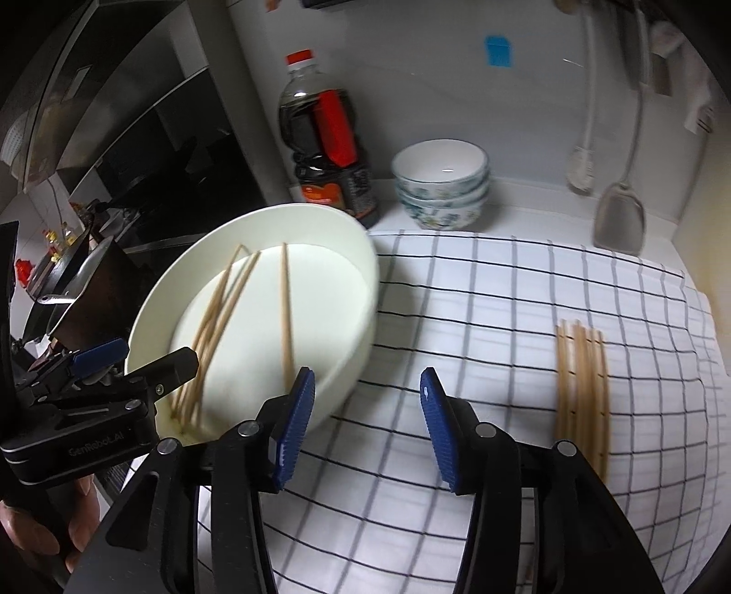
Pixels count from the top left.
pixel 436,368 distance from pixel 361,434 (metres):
0.088
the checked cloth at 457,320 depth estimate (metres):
0.269
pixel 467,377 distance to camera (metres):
0.233
